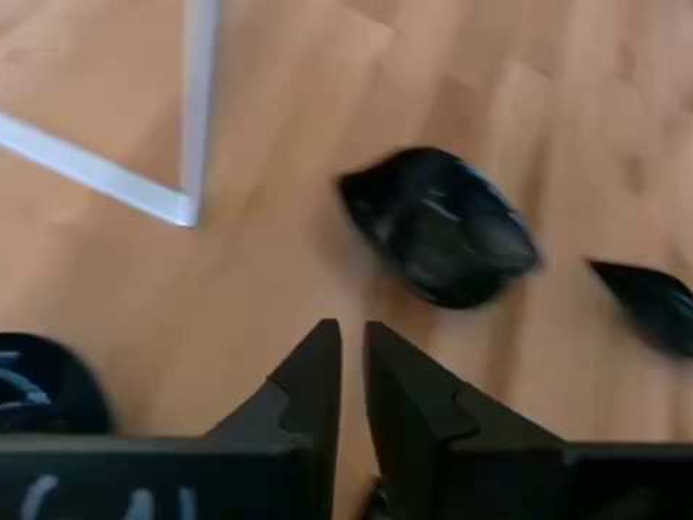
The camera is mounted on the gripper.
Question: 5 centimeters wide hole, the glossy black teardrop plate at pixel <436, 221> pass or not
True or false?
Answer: false

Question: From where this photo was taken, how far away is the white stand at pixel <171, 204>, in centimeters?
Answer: The distance between the lens and the white stand at pixel <171, 204> is 23 centimeters.

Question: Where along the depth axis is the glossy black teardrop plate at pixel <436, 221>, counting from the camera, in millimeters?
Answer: Relative to the camera, the glossy black teardrop plate at pixel <436, 221> sits at a depth of 235 millimeters.

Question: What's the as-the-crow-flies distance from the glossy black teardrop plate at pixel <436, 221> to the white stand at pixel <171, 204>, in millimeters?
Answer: The white stand at pixel <171, 204> lies at a distance from the glossy black teardrop plate at pixel <436, 221> of about 132 millimeters.

